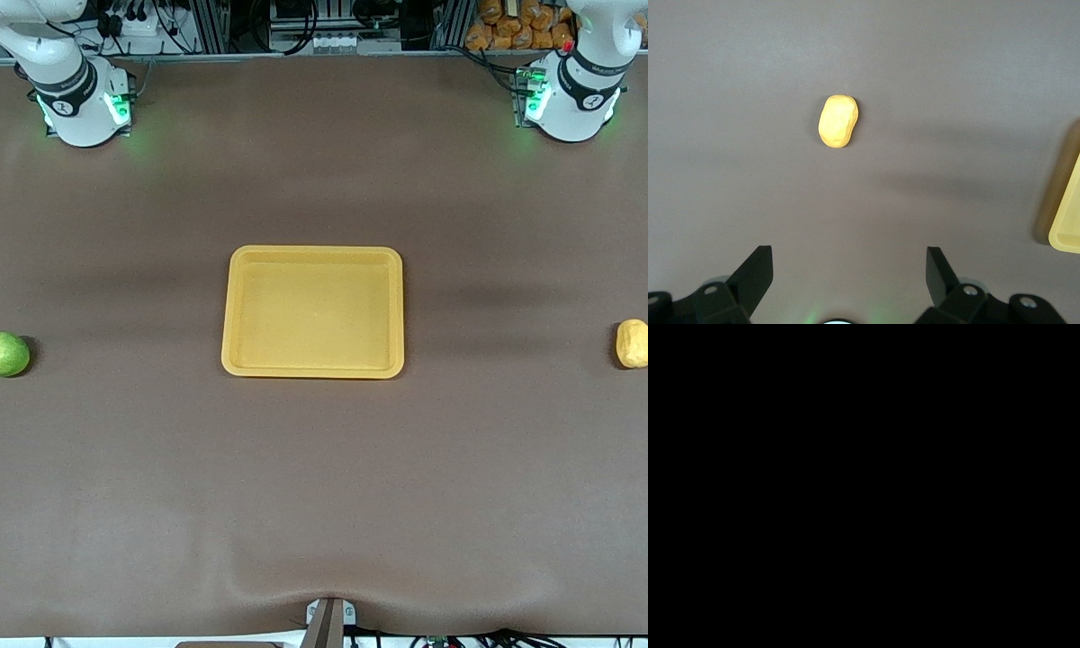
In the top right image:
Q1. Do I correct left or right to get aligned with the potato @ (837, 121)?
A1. Left.

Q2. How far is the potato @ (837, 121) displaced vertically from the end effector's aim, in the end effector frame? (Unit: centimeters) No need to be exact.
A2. Up by 11 cm.

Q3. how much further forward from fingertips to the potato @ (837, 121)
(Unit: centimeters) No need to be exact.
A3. 29 cm.

